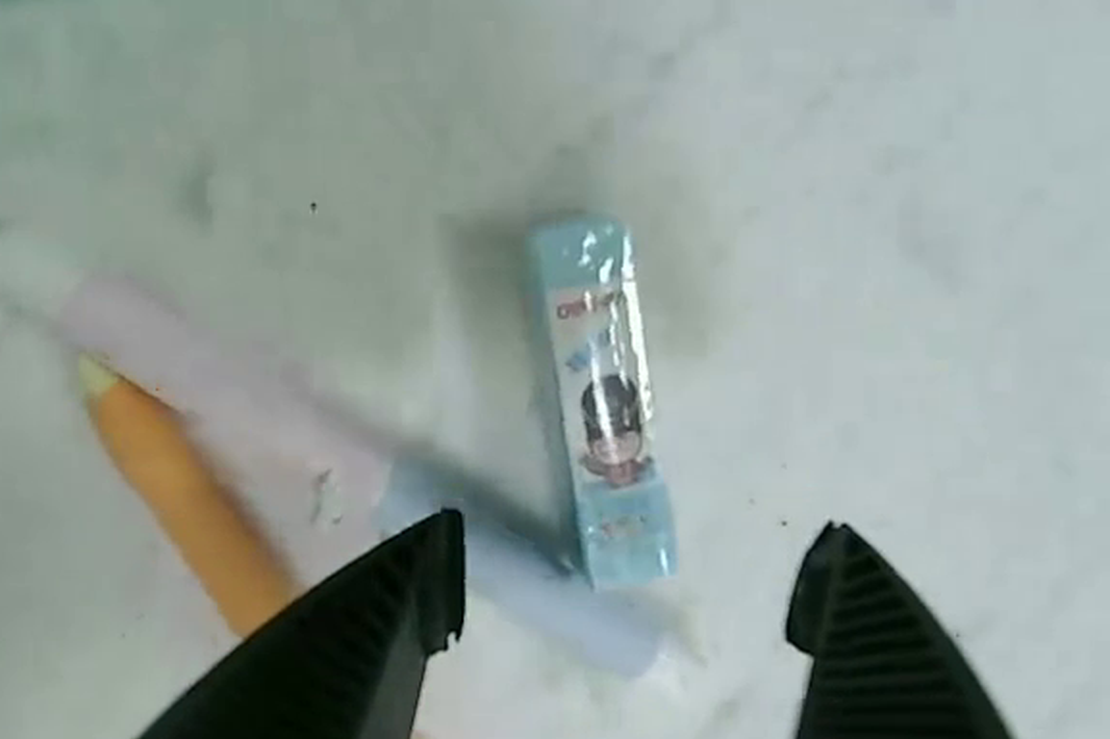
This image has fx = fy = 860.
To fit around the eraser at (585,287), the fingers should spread 0.016 metres.
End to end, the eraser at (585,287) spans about 0.062 metres.
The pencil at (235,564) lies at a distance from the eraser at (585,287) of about 0.076 metres.
